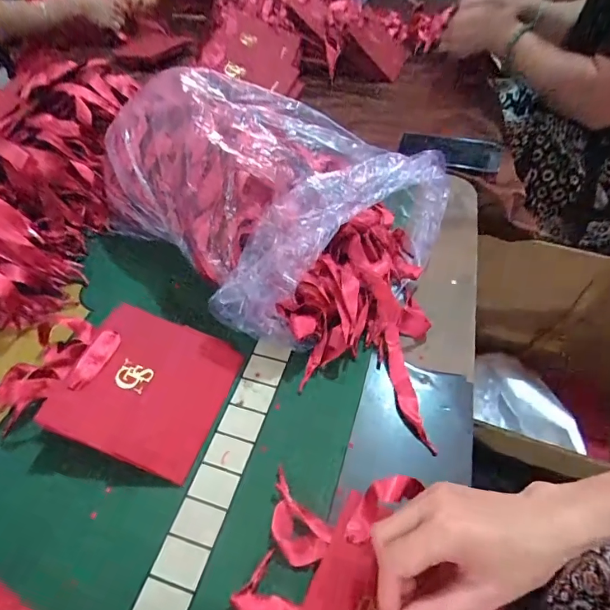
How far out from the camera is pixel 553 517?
0.937 ft

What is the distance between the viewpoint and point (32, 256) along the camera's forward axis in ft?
1.615

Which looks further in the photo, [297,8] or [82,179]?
[297,8]

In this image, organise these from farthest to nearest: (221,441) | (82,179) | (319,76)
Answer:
(319,76) → (82,179) → (221,441)

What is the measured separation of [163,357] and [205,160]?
212 mm

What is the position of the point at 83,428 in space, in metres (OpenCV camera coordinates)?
(-0.194, 0.108, 0.377)

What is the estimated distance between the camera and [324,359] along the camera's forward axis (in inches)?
17.70

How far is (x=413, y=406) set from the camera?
1.399 feet

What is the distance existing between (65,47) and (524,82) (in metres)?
1.022

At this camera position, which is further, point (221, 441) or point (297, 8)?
point (297, 8)

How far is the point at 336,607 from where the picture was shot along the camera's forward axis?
32.0 cm

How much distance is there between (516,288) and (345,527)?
2.012 ft

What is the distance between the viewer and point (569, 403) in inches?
33.96

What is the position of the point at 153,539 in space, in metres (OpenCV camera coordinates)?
(-0.125, 0.193, 0.354)

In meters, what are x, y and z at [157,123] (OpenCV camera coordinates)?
(-0.169, -0.208, 0.495)

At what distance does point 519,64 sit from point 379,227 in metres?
0.561

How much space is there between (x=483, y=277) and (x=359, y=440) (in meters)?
0.467

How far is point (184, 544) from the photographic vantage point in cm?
35.4

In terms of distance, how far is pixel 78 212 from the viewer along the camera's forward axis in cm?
57.5

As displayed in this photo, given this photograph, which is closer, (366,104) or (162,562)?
(162,562)

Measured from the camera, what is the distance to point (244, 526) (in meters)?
0.365

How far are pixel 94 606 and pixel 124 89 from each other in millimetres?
656

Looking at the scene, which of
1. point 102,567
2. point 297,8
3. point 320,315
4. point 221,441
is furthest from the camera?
point 297,8
